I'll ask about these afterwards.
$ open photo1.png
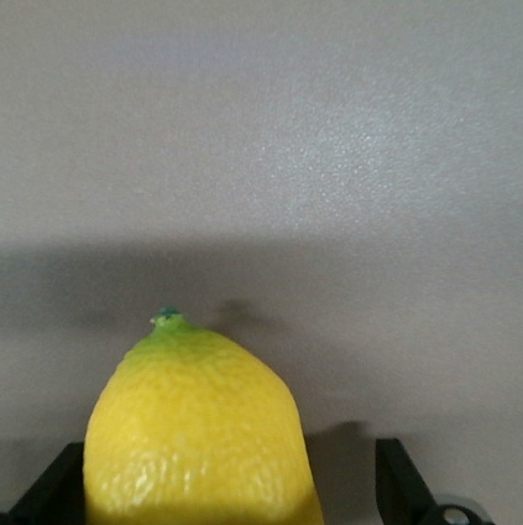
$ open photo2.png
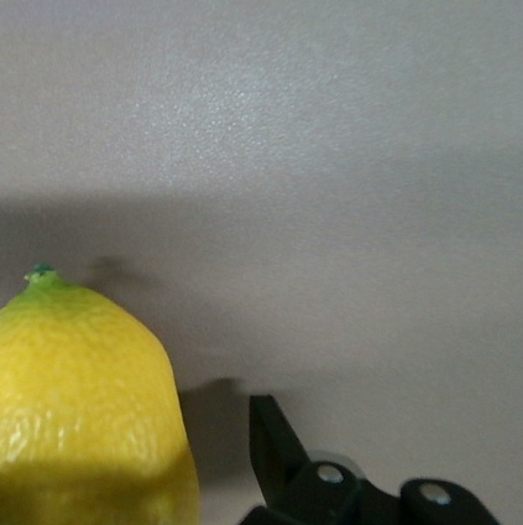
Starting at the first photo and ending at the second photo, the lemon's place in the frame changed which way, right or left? Left
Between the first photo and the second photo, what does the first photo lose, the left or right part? Right
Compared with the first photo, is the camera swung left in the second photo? No
